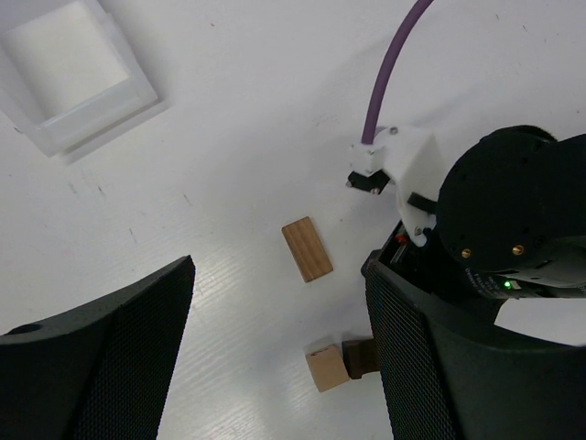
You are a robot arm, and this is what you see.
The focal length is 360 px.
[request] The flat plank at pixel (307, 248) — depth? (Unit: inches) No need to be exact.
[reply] about 14 inches
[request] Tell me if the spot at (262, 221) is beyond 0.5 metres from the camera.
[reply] no
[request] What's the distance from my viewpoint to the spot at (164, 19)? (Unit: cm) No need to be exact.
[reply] about 41 centimetres
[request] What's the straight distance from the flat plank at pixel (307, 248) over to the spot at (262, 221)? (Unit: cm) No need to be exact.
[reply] about 6 centimetres
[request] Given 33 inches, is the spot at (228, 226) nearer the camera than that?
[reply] yes
